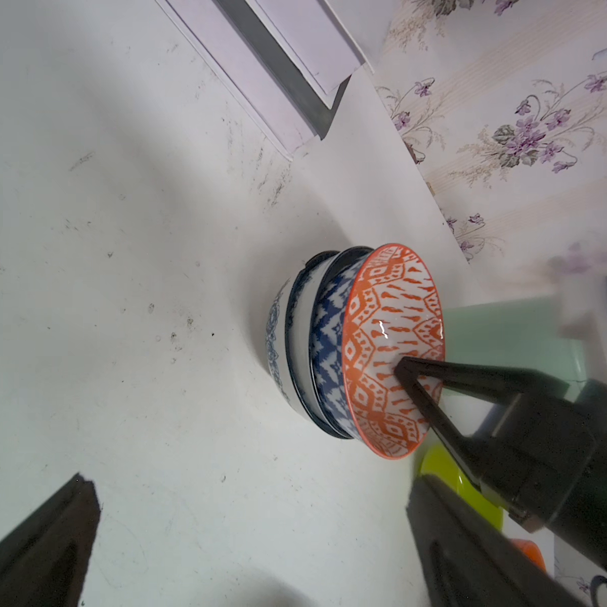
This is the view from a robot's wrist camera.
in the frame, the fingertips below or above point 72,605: above
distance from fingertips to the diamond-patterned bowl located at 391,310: 7 in
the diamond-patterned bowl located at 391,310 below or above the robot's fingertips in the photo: above
